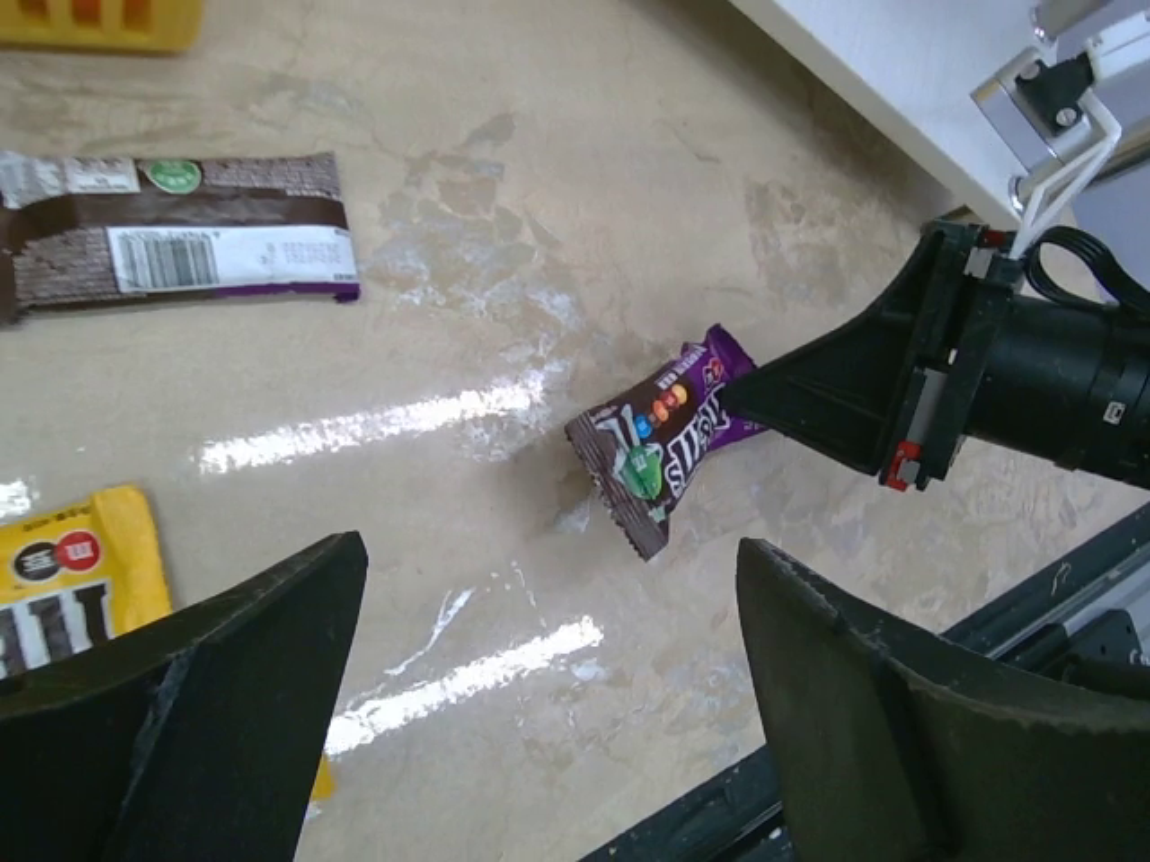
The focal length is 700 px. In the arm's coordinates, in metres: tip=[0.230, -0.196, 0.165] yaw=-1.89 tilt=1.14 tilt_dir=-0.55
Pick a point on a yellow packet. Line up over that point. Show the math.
Yellow packet: at (81, 570)
Going straight down, the gripper lands at: (390, 578)
Error right in the picture ≈ -0.100 m
Error up in the picture ≈ 0.000 m
Picture right, in the arm's axes = (cos(yaw), sin(yaw)) = (cos(-1.89), sin(-1.89)) = (-0.314, -0.949)
Picture up, in the arm's axes = (-sin(yaw), cos(yaw)) = (0.949, -0.314)
Move = error right · picture right + error up · picture up = -0.100 · (-0.314, -0.949) + 0.000 · (0.949, -0.314) = (0.031, 0.095) m
Goal = tip + move = (0.230, -0.196) + (0.031, 0.095) = (0.261, -0.101) m
Distance to move = √(0.031² + 0.095²) = 0.100 m
Lined up before moving (within 0.02 m)? 0.100 ≥ 0.02, so no
